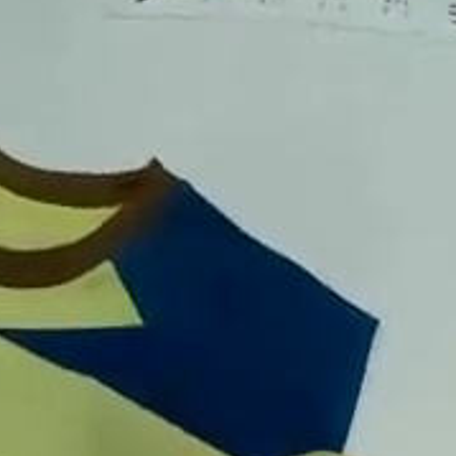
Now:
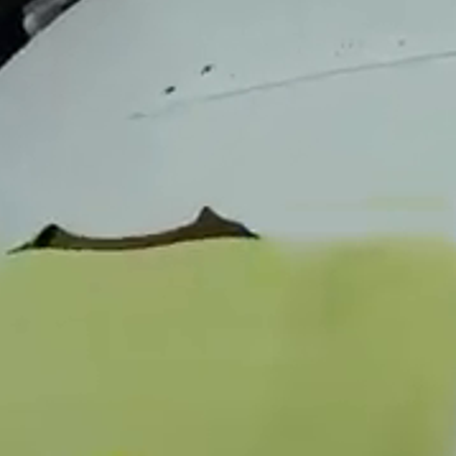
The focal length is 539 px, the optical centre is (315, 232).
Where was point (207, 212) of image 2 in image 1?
[155, 163]
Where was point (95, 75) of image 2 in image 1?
out of view
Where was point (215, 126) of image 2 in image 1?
[180, 52]
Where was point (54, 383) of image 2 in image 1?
out of view
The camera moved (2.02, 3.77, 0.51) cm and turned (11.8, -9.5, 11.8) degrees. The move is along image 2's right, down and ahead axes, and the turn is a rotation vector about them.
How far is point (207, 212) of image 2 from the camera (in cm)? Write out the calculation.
In image 1: (155, 163)
Lens distortion: too large to triangulate
Depth by eye ≈ 27.1 cm
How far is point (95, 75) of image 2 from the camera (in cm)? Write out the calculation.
In image 1: out of view, so can't triangulate
Depth by eye ≈ 51.0 cm
